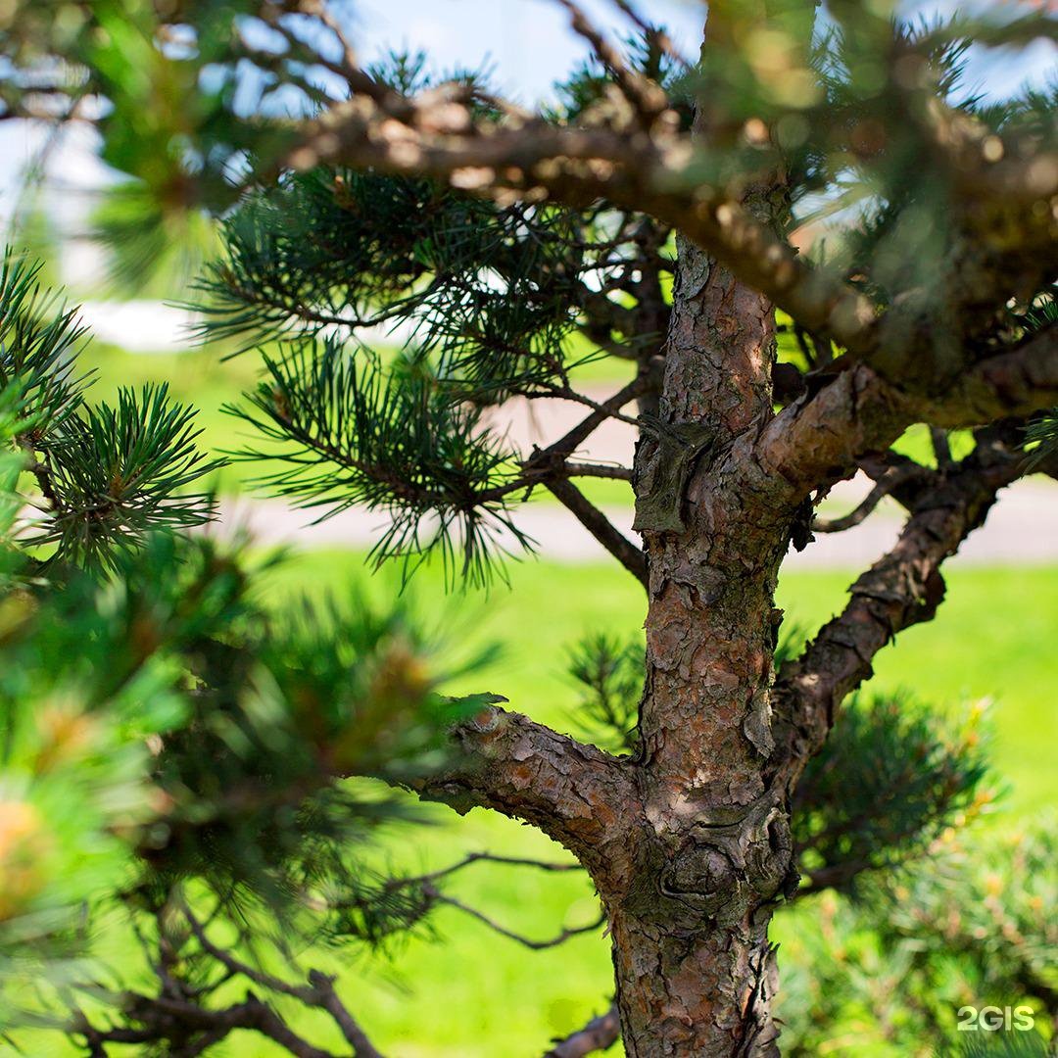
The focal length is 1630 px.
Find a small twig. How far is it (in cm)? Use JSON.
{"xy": [480, 859], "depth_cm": 110.8}
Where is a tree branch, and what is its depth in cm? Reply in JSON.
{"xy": [890, 592], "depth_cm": 100.9}
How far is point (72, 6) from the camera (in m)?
0.625
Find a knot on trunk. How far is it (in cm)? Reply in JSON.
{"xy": [712, 864], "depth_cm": 87.2}
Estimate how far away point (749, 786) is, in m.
0.893
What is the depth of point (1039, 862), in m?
1.434
